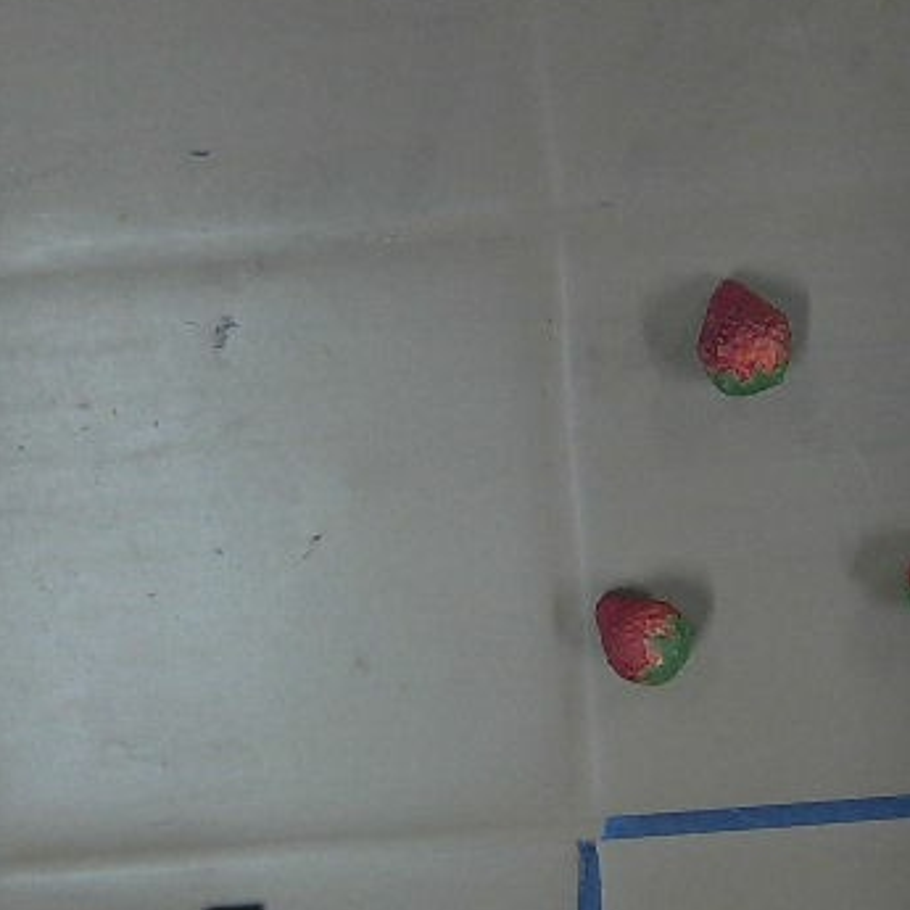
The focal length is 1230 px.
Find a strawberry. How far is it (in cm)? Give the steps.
Position in the image: (745, 331)
Edges: (731, 395), (759, 296)
Apparent size = sqrt((759 - 731)^2 + (395 - 296)^2) = 103 px
Real size ≈ 3.5 cm
Depth = focal length * real size / apparent size = 1230 * 3.5 / 103 = 41.8 cm
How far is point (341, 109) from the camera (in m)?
0.414
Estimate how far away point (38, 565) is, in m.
0.455
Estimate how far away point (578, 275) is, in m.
0.430
